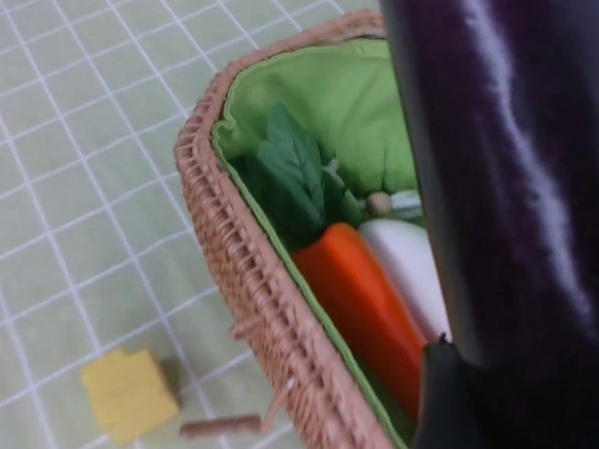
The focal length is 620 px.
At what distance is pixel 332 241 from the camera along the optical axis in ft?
1.05

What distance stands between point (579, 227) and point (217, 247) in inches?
8.99

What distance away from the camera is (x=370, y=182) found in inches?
14.11

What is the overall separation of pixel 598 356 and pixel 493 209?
0.02m

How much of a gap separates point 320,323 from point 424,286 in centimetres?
9.4

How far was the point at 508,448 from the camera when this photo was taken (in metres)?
0.09

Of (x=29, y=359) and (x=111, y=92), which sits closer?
(x=29, y=359)

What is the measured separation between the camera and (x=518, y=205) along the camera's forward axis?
83mm

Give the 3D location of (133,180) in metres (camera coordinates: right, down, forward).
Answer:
(-0.119, -0.032, 0.459)

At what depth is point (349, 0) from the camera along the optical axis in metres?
0.55

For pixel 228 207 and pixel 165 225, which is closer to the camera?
pixel 228 207

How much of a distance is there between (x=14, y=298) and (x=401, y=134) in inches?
10.49

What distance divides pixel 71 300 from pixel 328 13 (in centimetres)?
31.9

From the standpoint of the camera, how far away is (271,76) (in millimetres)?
301

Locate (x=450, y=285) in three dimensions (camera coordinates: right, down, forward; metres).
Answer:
(0.023, 0.009, 0.096)

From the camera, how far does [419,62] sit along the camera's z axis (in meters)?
0.09

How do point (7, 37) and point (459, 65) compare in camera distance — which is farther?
point (7, 37)

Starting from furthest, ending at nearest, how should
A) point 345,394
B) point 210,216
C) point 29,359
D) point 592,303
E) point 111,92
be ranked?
point 111,92 > point 29,359 > point 210,216 > point 345,394 > point 592,303

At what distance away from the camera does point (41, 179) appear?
1.533 ft

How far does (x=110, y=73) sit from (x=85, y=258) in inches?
7.03

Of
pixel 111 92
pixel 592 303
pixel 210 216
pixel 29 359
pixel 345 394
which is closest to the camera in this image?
pixel 592 303

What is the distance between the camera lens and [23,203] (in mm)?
456

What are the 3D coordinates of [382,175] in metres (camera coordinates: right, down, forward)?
(0.048, -0.028, 0.357)
